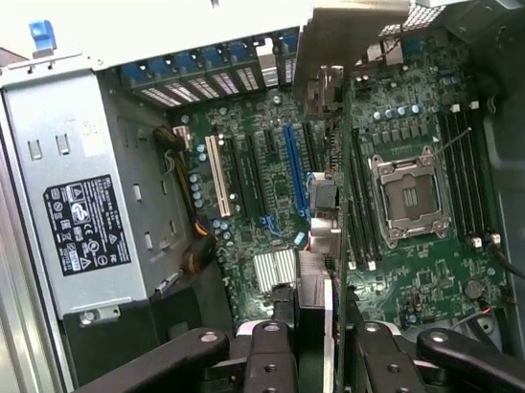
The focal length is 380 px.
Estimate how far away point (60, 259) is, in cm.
26.3
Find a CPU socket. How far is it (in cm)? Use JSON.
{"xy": [406, 185], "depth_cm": 40.2}
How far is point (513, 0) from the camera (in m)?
0.27
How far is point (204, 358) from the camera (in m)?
0.10
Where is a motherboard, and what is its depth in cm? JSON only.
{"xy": [422, 216], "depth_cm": 40.2}
